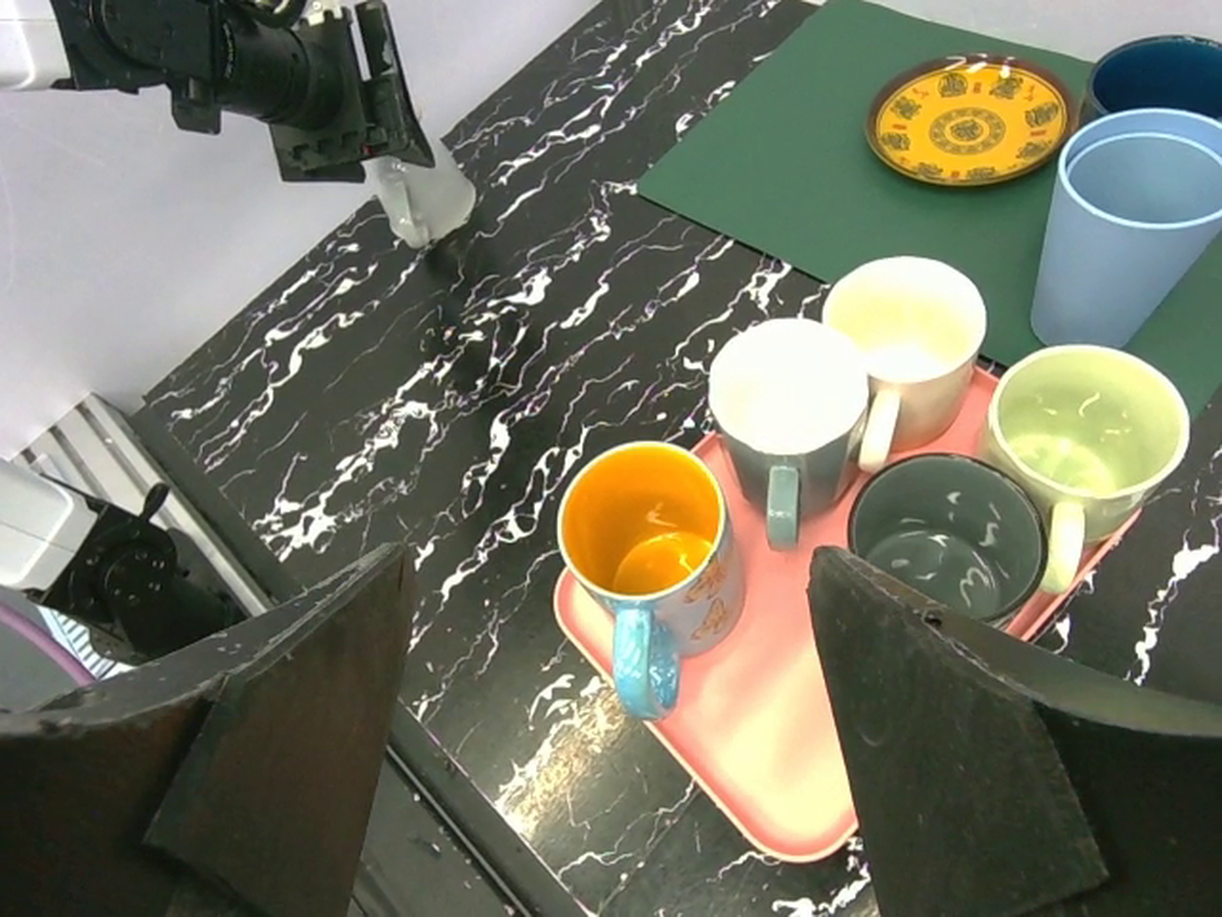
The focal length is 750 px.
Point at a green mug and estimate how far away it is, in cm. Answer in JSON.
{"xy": [1089, 425], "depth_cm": 41.2}
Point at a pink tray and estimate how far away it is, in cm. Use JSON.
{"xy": [749, 730], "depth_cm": 41.4}
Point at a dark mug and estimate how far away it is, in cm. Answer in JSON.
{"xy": [940, 520], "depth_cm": 41.2}
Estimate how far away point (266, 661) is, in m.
0.089
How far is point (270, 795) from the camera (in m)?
0.088
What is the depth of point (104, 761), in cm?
6.0
